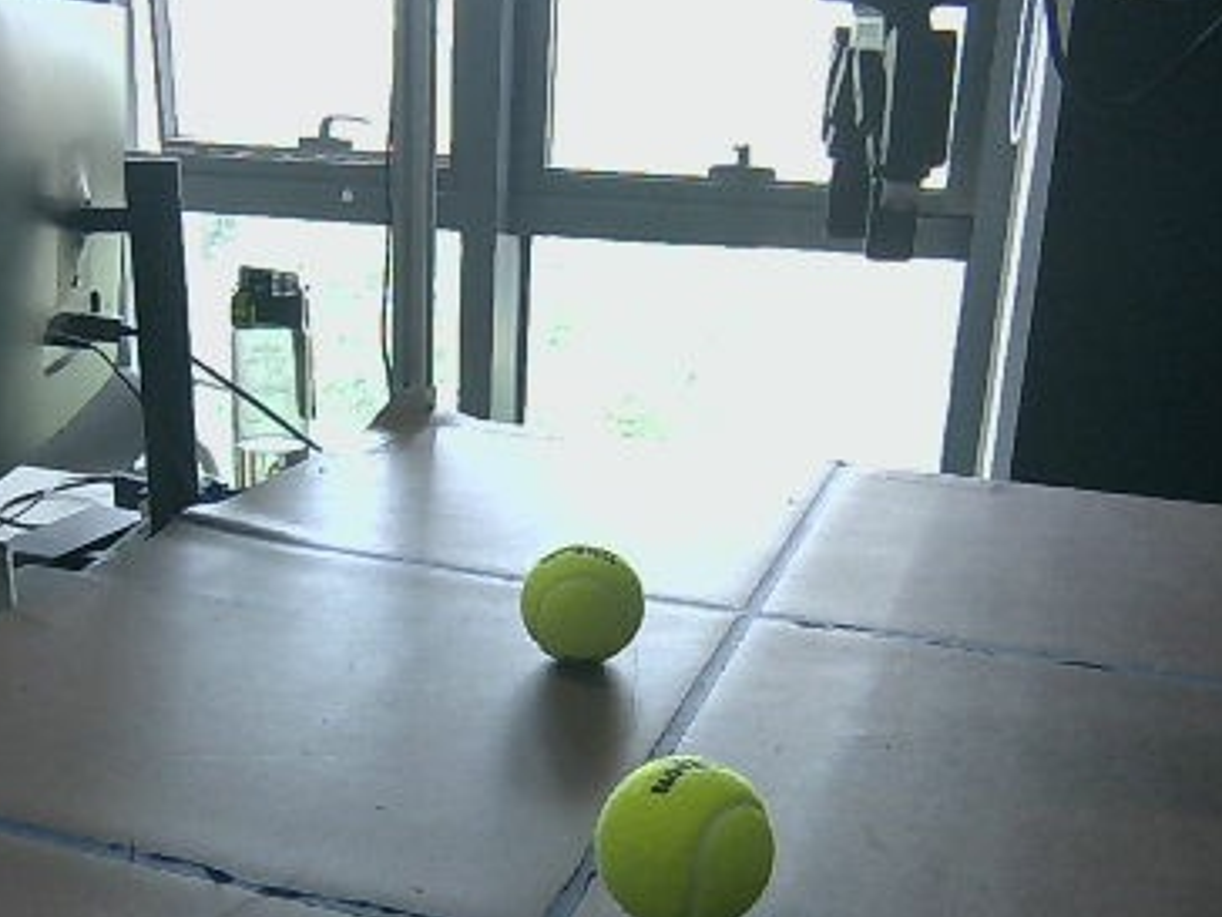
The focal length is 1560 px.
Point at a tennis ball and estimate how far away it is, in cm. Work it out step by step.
Location: (679, 827)
Endpoints: (622, 780), (748, 906)
Size in the image = √((748 − 622)² + (906 − 780)²) = 178 px
Real size ≈ 6.5 cm
Distance = focal length × real size ÷ size in the image = 1560 × 6.5 ÷ 178 = 57.0 cm
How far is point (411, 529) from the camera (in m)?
1.094
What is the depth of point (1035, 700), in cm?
82.7
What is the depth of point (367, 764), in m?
0.732
